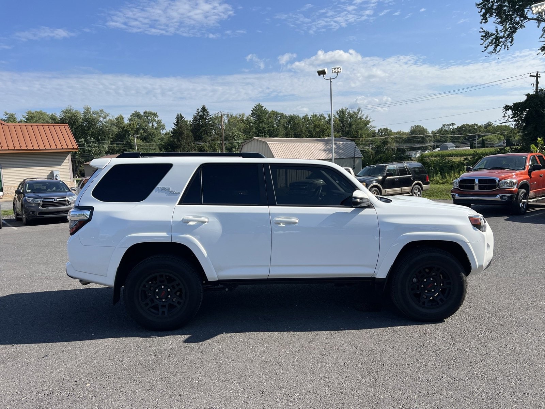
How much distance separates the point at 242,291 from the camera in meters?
5.90

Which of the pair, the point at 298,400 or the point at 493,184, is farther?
the point at 493,184

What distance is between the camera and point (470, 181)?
13398 millimetres

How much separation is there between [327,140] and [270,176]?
4069 centimetres

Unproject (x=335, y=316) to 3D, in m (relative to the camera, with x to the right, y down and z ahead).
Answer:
(0.74, 1.33, 4.82)

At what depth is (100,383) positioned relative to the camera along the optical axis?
11.1 feet

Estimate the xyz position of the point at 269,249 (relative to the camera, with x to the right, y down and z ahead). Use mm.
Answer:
(-35, 487, 4418)

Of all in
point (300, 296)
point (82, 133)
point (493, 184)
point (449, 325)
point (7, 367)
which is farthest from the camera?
point (82, 133)

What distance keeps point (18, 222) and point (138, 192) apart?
13.8 metres

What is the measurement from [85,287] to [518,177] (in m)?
12.8

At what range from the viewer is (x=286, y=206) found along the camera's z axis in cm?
450

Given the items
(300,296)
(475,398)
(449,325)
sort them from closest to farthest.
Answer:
(475,398), (449,325), (300,296)

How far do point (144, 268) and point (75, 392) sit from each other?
4.46 ft

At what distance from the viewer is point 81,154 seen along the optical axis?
259 feet

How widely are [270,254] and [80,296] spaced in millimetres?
3104

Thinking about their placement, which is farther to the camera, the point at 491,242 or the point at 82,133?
the point at 82,133

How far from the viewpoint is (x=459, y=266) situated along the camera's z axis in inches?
179

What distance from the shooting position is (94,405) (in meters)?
3.08

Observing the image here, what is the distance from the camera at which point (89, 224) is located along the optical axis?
436cm

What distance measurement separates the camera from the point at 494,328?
14.4 ft

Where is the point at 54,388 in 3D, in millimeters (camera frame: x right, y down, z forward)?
(-1780, 1502, 3316)

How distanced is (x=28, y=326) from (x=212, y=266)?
2288 millimetres

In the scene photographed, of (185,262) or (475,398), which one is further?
(185,262)
